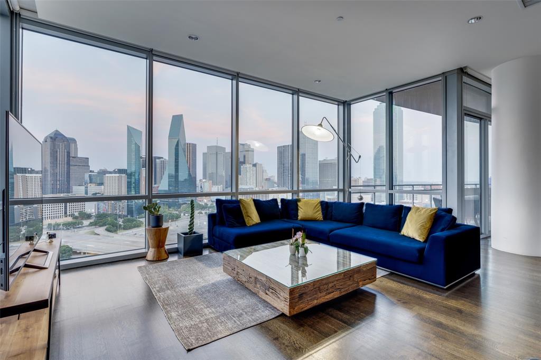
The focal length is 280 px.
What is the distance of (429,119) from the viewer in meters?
5.01

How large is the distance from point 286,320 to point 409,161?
13.9 ft

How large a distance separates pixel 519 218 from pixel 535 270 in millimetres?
1008

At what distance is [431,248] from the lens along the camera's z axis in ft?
9.62

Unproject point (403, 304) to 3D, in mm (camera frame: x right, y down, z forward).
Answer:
(1214, 1137, 2529)

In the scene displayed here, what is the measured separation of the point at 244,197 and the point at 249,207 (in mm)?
663

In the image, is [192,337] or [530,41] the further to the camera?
[530,41]

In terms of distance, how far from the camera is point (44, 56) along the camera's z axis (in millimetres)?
3402

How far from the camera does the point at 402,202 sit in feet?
17.6

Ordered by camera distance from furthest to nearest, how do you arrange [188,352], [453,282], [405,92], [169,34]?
[405,92], [169,34], [453,282], [188,352]

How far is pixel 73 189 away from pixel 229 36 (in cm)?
278

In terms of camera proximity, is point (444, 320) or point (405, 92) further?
point (405, 92)

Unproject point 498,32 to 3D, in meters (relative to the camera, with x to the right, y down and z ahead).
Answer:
(2.76, -1.79, 3.35)

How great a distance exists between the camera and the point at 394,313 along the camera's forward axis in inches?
92.5

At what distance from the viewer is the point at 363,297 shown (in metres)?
2.67

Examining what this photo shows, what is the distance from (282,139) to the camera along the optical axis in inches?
220

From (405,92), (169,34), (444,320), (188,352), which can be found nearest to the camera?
(188,352)

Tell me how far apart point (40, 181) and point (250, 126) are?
10.6 feet

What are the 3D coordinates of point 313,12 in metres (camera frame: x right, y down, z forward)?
(0.46, -1.78, 2.94)

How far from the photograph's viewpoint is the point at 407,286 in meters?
2.96

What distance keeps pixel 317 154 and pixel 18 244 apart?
511 centimetres

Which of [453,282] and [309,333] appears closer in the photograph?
[309,333]

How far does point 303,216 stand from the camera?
15.8 feet
